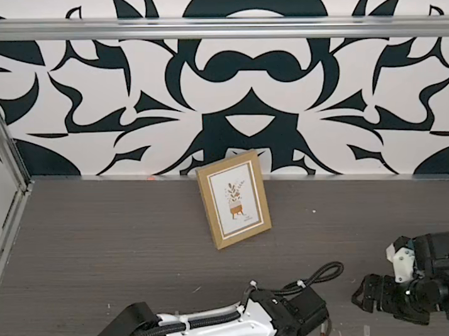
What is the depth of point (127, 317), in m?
0.526
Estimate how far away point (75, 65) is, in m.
1.016
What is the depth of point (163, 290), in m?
1.032
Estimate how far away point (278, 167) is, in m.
1.261
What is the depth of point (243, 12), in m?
0.936
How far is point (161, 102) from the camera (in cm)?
110.0
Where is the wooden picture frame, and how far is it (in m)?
(232, 189), 1.058 m
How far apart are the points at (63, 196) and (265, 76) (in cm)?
59.4
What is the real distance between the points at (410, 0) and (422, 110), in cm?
28.4
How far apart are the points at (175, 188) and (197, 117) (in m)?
0.207
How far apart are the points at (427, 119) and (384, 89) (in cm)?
15.3
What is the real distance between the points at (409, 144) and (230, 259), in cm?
54.0
